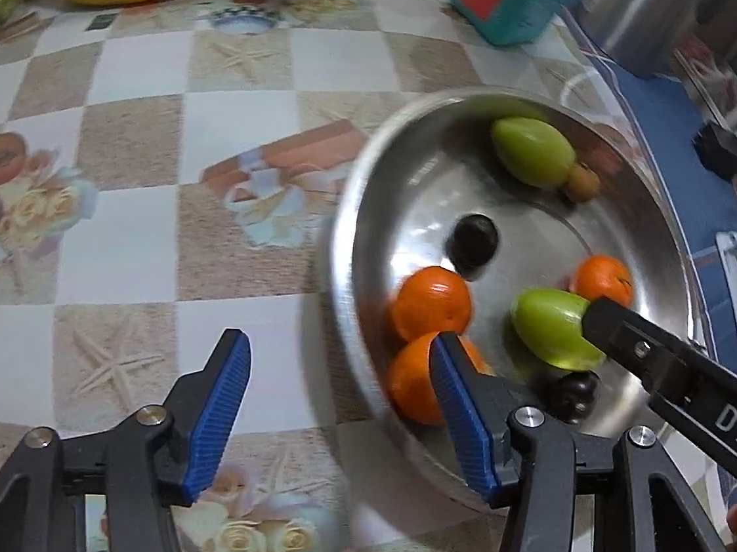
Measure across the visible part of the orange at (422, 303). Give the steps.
True span: about 3.6 cm
Edge pixels: (388, 309), (469, 295)
Apparent span = sqrt((469 - 388)^2 + (309 - 295)^2) = 82 px
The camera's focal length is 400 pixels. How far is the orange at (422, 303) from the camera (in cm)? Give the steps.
Distance from the camera = focal length * true span / apparent span = 400 * 3.6 / 82 = 17.6 cm
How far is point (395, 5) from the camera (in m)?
0.29
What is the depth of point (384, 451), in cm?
16.2
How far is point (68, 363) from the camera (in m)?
0.15
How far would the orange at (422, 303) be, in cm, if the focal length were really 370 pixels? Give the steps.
Distance from the camera = focal length * true span / apparent span = 370 * 3.6 / 82 = 16.2 cm
